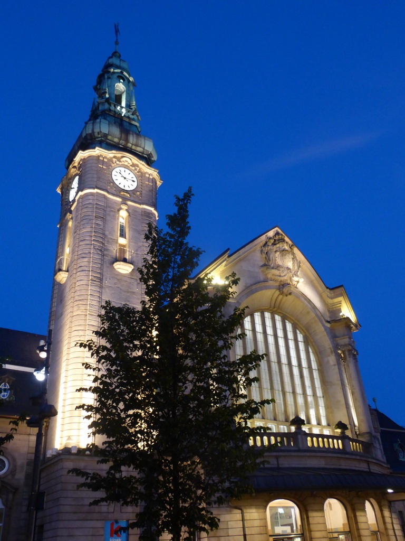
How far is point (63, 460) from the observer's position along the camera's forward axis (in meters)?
23.7

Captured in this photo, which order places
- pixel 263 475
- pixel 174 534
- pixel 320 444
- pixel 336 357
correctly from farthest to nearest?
pixel 336 357 → pixel 320 444 → pixel 263 475 → pixel 174 534

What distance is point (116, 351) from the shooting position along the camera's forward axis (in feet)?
48.7

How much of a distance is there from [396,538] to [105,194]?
26273mm

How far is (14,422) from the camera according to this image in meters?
18.2

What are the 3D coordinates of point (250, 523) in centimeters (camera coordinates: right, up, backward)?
(223, -1170, -2370)

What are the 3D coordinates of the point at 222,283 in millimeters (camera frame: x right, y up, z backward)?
(1200, -764, -30281)

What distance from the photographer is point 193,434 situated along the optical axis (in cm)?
1434

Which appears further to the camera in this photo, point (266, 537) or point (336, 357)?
point (336, 357)

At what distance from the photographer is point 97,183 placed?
1296 inches

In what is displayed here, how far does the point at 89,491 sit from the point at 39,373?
8.98m

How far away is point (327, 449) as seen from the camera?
1067 inches

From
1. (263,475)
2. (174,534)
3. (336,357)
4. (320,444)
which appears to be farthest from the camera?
(336,357)

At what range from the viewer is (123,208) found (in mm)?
33281

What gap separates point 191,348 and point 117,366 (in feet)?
7.45

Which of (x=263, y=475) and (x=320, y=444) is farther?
(x=320, y=444)

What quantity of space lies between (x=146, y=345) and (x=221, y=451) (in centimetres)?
388

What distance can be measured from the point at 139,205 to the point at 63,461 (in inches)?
668

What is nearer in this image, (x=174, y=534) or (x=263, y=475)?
(x=174, y=534)

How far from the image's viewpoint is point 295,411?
30.9 metres

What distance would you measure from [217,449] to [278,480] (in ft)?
34.9

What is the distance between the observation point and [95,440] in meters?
25.0

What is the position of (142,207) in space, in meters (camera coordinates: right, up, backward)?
(-4.00, 4.17, -34.22)
